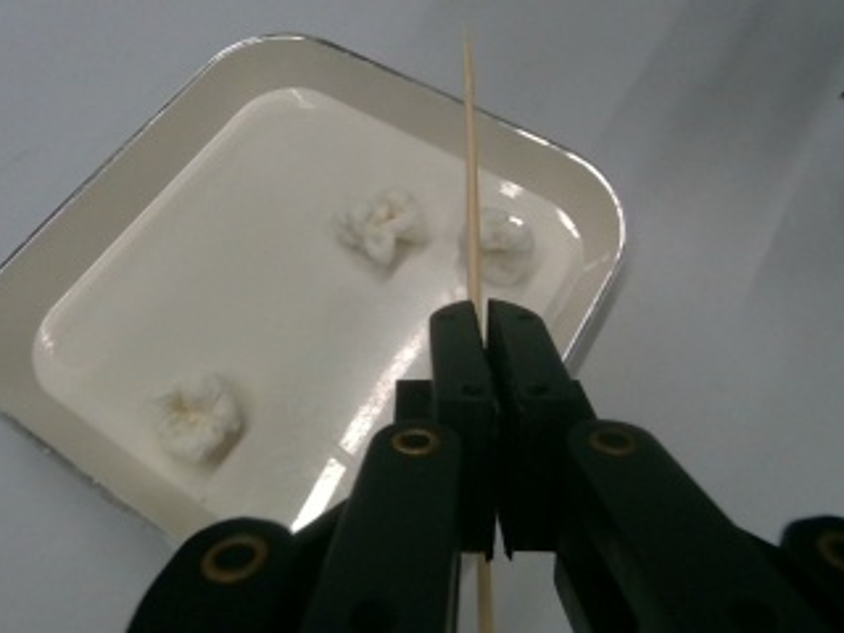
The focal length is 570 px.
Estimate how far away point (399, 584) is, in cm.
5.0
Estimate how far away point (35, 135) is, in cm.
20.7
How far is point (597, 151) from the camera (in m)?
0.199
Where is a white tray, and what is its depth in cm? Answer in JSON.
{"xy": [183, 275], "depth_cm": 18.0}
